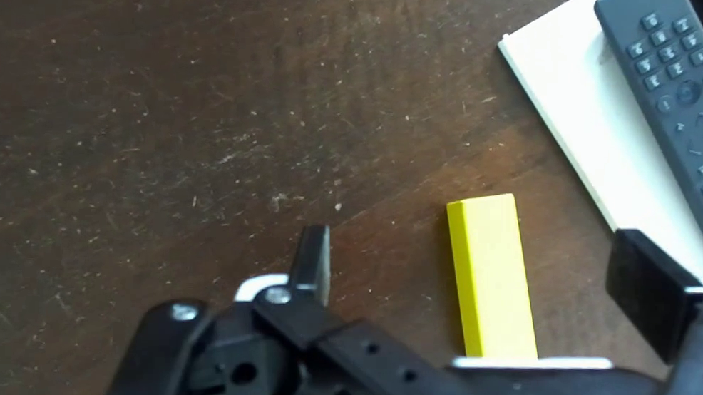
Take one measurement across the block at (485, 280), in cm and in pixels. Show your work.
Physical size ≈ 3.5 cm
Endpoints: (455, 284), (526, 275)
Size in pixels = sqrt((526 - 455)^2 + (284 - 275)^2) = 72 px
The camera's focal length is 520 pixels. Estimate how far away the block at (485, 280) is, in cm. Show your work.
Distance = focal length * physical size / size in pixels = 520 * 3.5 / 72 = 25.3 cm
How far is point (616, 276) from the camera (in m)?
0.156
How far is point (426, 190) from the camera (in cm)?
27.6
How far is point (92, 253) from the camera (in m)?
0.246
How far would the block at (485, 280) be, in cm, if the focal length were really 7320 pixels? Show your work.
Distance = focal length * physical size / size in pixels = 7320 * 3.5 / 72 = 355.8 cm
